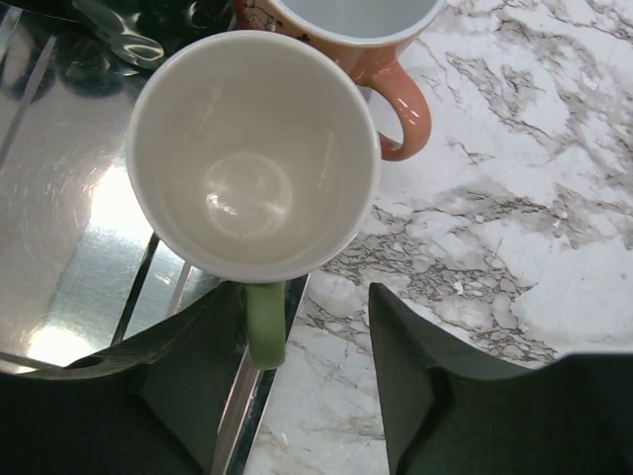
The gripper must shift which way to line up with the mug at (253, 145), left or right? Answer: left
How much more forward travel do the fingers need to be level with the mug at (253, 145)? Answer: 39mm
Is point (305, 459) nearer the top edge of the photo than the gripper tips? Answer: no
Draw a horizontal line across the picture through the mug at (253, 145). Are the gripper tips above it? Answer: no
